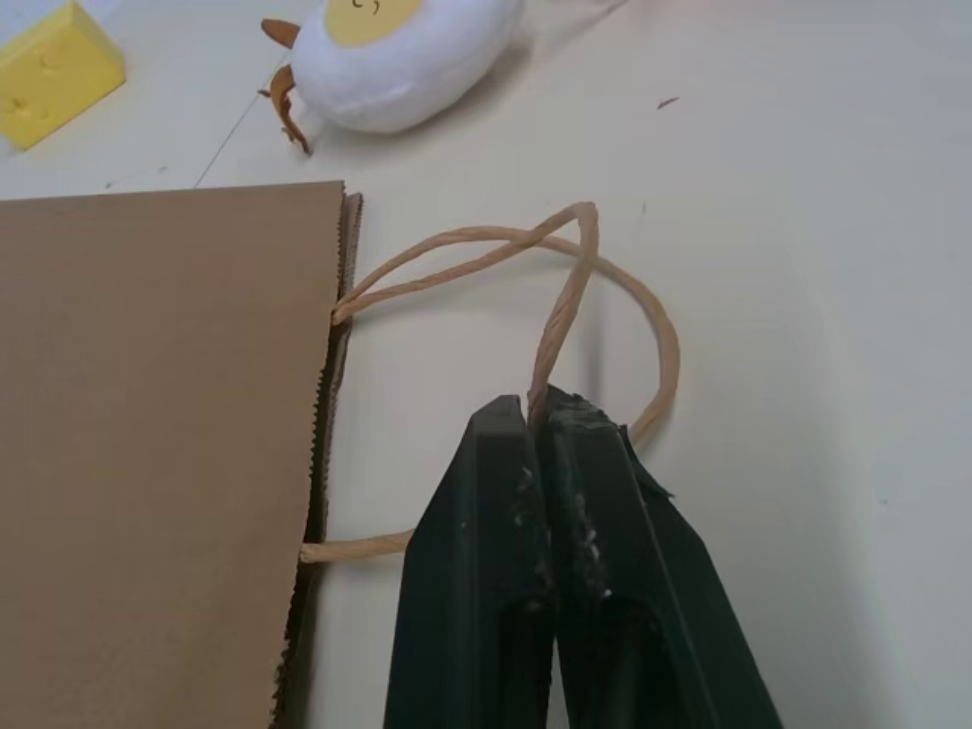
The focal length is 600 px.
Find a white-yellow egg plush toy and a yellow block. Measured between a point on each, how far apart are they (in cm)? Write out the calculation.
White-yellow egg plush toy: at (380, 64), depth ≈ 20.6 cm
Yellow block: at (66, 61), depth ≈ 41.5 cm
Gap across the image ≈ 28.2 cm
Depth gap = 41.5 − 20.6 = 20.9 cm
Distance = √(gap across the image² + depth gap²) = √(28.2² + 20.9²) = 35.1 cm
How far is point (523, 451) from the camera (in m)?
0.073
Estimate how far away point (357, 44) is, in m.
0.211
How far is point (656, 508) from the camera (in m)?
0.067
